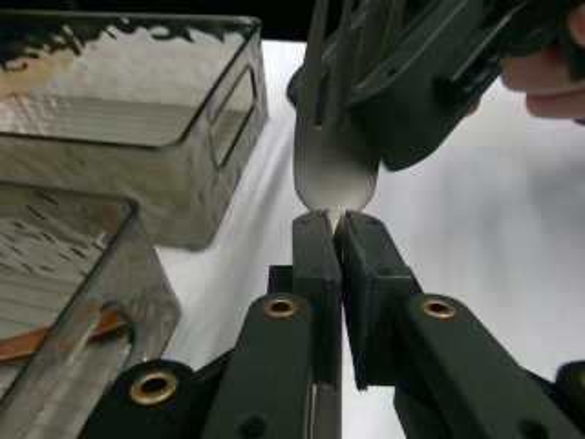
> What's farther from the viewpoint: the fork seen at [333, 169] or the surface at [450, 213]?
surface at [450, 213]
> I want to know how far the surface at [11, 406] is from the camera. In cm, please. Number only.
10.6
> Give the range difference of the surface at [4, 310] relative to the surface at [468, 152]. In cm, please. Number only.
-7.3
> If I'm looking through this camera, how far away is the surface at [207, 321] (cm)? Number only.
20.4
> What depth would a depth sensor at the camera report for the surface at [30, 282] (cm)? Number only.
22.3
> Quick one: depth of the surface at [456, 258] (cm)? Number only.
22.3
